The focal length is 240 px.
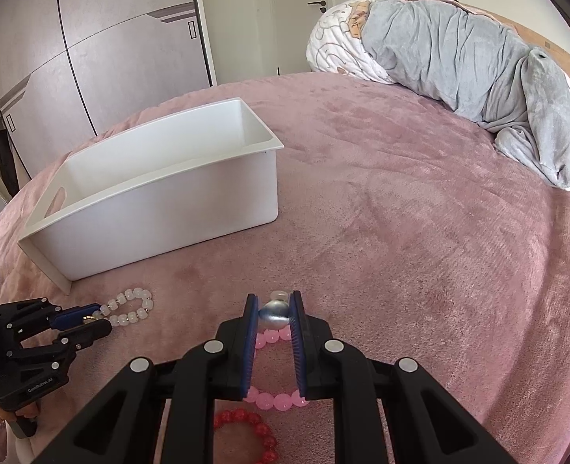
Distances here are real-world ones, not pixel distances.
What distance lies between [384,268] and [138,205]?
0.753ft

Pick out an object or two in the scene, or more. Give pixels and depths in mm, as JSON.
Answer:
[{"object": "pink bedspread", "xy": [413, 232], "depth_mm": 235}, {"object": "white open bin", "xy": [149, 184], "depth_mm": 177}]

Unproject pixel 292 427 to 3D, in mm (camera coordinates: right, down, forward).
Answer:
(6, 124, 117)

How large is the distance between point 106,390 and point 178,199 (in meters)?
0.178

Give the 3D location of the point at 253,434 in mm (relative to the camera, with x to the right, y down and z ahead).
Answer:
(-19, 131, 116)

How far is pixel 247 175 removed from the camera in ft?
0.696

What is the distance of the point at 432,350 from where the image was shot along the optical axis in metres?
0.140

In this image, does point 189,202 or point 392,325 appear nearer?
point 392,325

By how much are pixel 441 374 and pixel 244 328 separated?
0.149 meters

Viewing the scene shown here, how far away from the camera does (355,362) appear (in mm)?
71

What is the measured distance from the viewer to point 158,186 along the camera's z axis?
0.595ft

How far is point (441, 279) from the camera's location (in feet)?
0.609

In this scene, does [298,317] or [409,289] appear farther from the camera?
[409,289]

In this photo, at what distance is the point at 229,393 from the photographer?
63mm

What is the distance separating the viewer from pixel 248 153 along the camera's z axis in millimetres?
187

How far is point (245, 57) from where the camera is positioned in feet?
6.533

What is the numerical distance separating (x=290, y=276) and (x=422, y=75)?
0.795 m

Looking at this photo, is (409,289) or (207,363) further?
(409,289)
